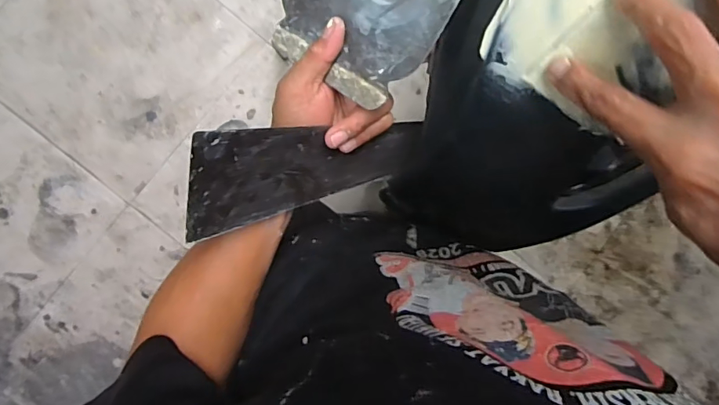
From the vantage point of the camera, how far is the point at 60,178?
3.962 feet

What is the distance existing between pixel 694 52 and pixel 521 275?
0.729 feet

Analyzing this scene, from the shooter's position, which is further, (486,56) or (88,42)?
(88,42)

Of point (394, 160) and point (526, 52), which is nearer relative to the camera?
point (526, 52)

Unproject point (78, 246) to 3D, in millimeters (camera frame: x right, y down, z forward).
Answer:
(-773, 121, 1239)

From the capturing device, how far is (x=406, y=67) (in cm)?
31.0

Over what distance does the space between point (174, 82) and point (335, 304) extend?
43.09 inches

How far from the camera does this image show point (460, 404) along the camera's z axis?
0.229 m

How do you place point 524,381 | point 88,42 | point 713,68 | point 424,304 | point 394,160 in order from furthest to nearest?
point 88,42, point 394,160, point 424,304, point 524,381, point 713,68

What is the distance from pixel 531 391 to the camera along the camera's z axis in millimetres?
247

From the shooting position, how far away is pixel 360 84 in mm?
325

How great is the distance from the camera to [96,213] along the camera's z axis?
1239mm

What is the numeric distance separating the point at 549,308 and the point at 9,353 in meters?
1.437

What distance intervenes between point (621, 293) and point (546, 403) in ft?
5.031

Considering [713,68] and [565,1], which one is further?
[565,1]

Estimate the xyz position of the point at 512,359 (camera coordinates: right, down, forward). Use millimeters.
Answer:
(81, 85, 283)

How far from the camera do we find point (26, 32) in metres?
1.146

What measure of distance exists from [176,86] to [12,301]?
2.438ft

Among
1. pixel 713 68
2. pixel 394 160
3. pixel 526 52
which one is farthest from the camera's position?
pixel 394 160

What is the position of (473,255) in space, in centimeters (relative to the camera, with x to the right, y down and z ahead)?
(9.5, 4.4, 43.4)

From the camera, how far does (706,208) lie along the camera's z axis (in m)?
0.225

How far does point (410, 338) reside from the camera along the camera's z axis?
10.53 inches

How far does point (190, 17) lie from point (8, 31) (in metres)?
0.478
